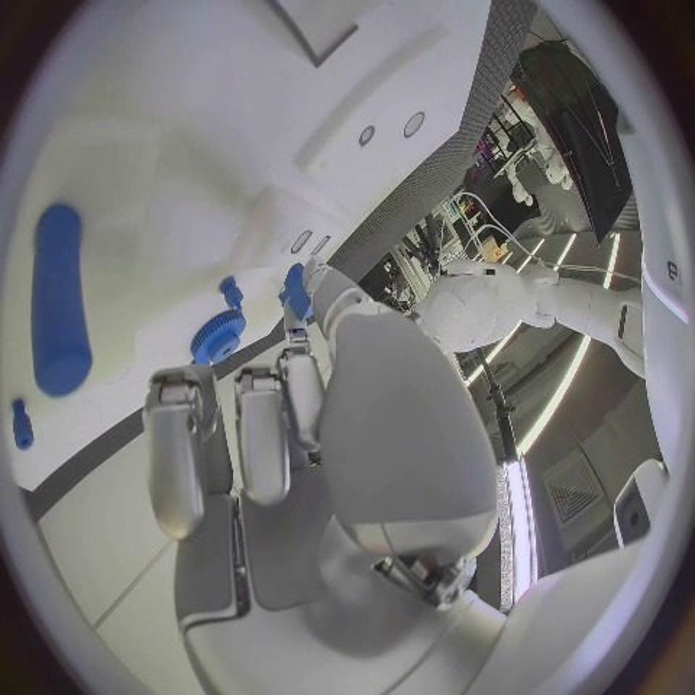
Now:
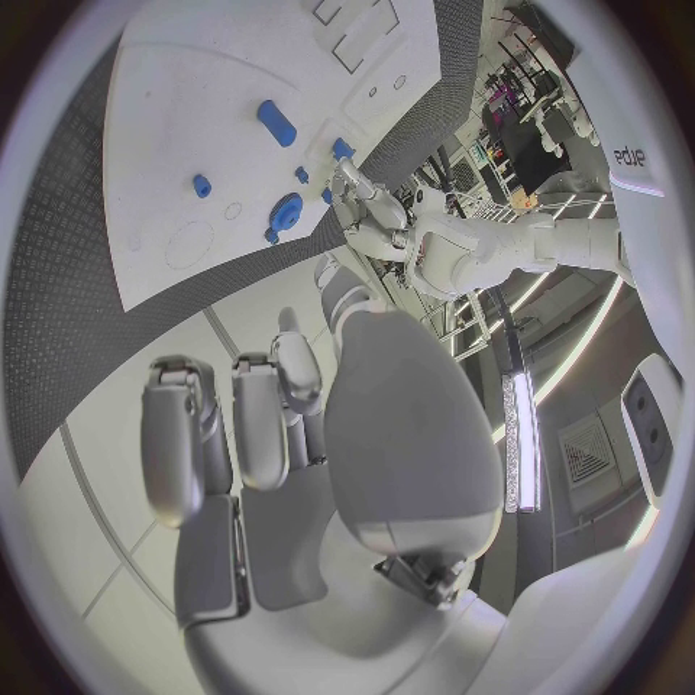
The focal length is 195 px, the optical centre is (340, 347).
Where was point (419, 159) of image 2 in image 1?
[406, 229]
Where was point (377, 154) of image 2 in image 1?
[359, 233]
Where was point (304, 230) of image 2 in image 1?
[259, 334]
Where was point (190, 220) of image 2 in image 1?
[54, 409]
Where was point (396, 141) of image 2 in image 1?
[386, 213]
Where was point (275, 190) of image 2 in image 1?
[190, 319]
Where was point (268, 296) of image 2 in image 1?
hidden
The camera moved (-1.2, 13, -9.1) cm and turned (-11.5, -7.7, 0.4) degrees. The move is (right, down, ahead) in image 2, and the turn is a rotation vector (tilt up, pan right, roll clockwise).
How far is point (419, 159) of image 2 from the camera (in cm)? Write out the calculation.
Same point in image 1: (406, 229)
Lens distortion: too large to triangulate
Depth: about 47.6 cm
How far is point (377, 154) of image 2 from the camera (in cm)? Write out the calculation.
Same point in image 1: (359, 233)
Lens distortion: too large to triangulate
Depth: about 32.3 cm
